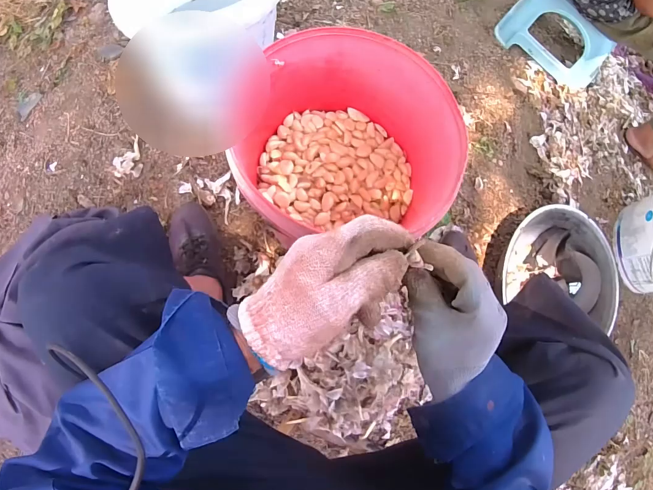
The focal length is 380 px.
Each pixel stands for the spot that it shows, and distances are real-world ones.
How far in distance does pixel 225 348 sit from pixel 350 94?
19.15 inches

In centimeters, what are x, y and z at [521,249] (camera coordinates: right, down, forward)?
(45.1, 0.6, 79.2)

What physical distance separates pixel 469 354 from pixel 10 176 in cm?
102.2

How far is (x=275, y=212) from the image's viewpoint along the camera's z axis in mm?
426

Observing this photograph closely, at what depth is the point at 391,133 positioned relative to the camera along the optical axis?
65.7 cm

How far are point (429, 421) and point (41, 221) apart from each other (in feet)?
2.70

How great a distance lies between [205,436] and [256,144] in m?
0.51

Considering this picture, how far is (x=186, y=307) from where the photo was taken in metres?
0.29

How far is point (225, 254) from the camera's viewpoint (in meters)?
0.75

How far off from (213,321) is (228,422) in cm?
9.3

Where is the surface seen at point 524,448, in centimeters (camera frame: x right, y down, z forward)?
(19.6, 19.0, 28.9)

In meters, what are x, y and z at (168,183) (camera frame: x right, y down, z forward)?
(-0.337, -0.137, 0.757)

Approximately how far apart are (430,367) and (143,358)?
0.784 feet

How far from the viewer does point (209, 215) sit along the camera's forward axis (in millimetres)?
744

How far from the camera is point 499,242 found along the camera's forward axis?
81.5cm

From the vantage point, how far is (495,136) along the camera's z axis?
84.0 cm

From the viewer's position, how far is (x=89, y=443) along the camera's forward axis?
22.3cm

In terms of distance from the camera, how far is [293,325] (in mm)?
261
